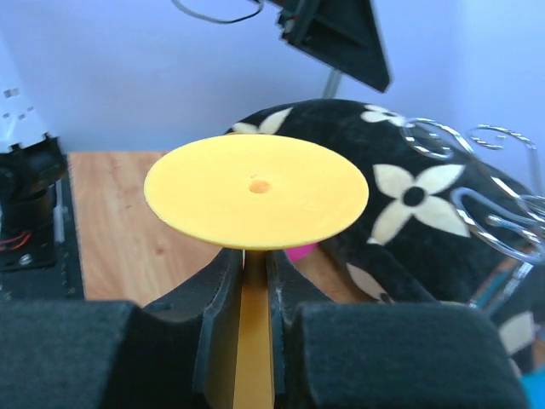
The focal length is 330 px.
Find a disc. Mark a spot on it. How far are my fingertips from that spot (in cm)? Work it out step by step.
Where the fingertips would meet: at (255, 246), depth ≈ 14.9 cm
Disc: at (235, 191), depth ≈ 10.8 cm
Forward = object depth - fingertip depth = 10.8 - 14.9 = -4.1 cm
Right of the fingertips ≈ -0.5 cm
Down from the fingertips ≈ -2.3 cm
Total distance = sqrt(forward^2 + right^2 + down^2) = sqrt((-4.1)^2 + (-0.5)^2 + (-2.3)^2) = 4.7 cm
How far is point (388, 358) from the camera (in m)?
0.03
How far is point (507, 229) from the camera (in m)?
0.42
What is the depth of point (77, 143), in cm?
78.0
